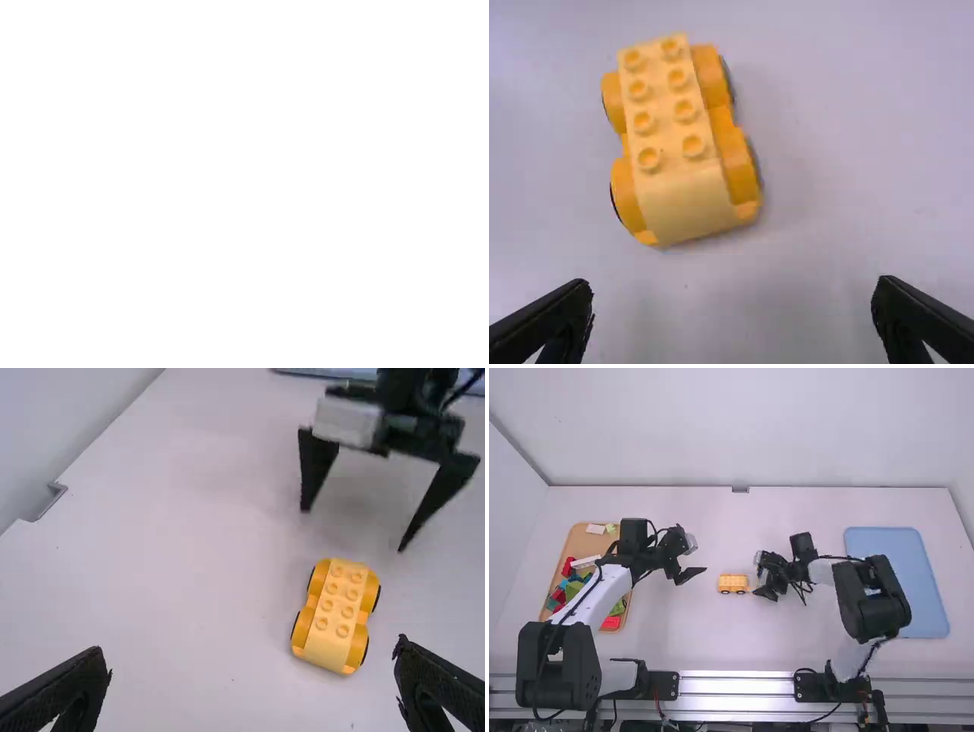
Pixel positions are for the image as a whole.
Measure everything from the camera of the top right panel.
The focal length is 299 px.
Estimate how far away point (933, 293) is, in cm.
11.3
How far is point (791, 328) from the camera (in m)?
0.115
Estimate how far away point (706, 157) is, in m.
0.100
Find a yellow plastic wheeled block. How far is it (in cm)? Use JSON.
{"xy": [678, 145], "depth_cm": 10.3}
